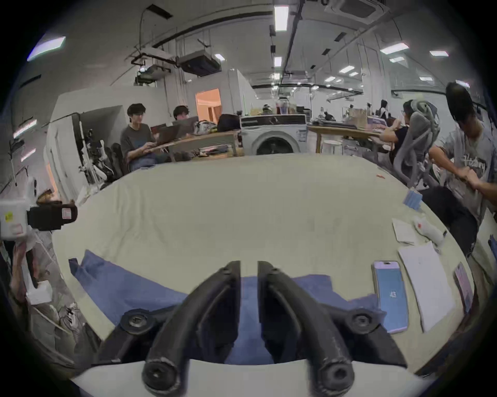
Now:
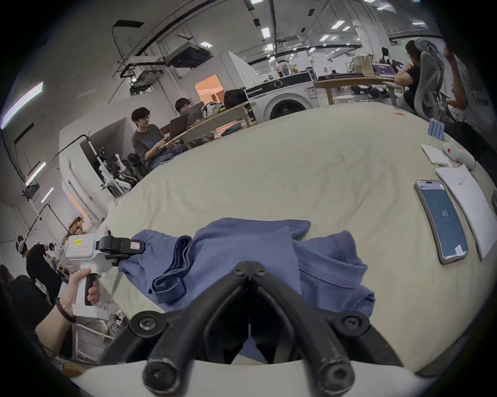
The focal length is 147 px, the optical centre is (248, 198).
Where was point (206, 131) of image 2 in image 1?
[193, 147]
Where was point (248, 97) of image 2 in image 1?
[242, 126]
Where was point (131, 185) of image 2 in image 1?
[107, 178]
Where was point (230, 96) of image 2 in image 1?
[225, 120]
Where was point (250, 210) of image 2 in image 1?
[218, 263]
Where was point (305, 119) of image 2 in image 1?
[289, 164]
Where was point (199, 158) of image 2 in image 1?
[179, 179]
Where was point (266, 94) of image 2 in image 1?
[259, 127]
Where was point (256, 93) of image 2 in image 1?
[250, 124]
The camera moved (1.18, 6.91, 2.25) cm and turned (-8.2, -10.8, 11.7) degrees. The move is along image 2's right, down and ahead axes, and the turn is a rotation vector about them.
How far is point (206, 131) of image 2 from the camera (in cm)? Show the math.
Match in image 1: (193, 147)
Lens distortion: too large to triangulate
Depth by eye ≈ 137.0 cm
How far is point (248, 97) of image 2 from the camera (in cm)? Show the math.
Match in image 1: (242, 126)
Lens distortion: too large to triangulate
Depth by eye ≈ 108.1 cm
